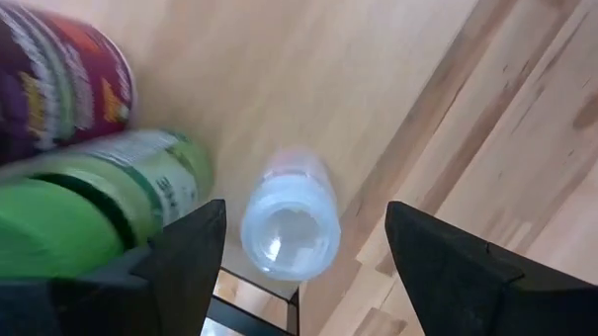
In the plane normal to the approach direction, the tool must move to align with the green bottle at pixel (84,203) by 5.9 cm to the left and 1.9 cm up.
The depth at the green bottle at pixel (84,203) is 7.7 cm.
